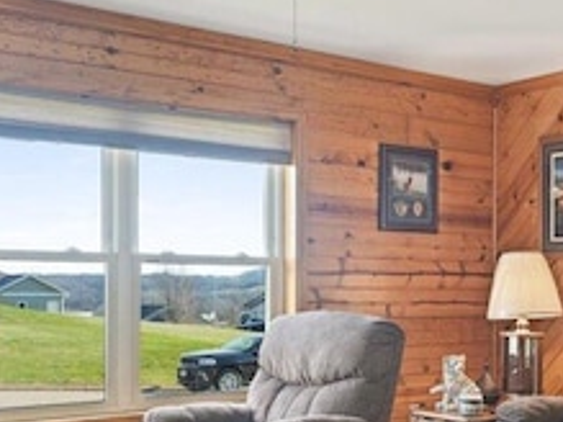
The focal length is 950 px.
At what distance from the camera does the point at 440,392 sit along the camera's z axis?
4.96 meters

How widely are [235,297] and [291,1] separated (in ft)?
5.14

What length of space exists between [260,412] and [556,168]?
7.70 ft

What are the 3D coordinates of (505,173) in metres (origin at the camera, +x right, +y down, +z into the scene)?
(1.39, -0.23, 5.78)

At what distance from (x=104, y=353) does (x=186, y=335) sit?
444mm

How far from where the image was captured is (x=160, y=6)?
14.4ft

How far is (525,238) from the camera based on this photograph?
18.4ft

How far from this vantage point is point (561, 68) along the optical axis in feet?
17.5

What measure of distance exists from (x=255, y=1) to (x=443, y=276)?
2143 millimetres

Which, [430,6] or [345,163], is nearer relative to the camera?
[430,6]

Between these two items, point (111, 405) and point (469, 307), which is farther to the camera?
point (469, 307)

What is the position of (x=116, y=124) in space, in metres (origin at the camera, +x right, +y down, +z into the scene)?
(-0.74, -0.39, 4.53)

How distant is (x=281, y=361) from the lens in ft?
14.4

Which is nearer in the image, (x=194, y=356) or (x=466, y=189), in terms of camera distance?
(x=194, y=356)

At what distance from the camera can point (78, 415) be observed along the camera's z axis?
4378 mm

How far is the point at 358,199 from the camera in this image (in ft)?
17.3

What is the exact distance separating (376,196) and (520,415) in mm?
1699

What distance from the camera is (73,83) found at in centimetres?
440

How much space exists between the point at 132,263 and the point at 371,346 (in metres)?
1.27

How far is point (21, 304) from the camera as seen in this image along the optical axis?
434cm

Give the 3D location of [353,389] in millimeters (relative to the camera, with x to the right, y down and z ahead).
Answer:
(309, 762, 3976)
